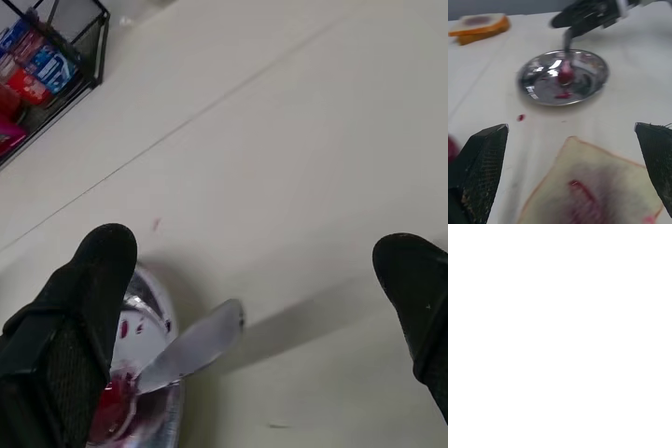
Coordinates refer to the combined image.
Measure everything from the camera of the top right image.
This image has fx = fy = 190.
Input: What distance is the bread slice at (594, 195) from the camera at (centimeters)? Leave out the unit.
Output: 16.5
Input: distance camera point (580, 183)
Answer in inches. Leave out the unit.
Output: 6.9
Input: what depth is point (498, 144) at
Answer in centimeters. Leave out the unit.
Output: 8.4
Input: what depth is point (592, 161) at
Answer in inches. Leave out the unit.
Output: 7.4
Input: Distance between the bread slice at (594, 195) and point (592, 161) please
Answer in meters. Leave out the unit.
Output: 0.034
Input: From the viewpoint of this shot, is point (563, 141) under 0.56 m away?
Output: Yes.
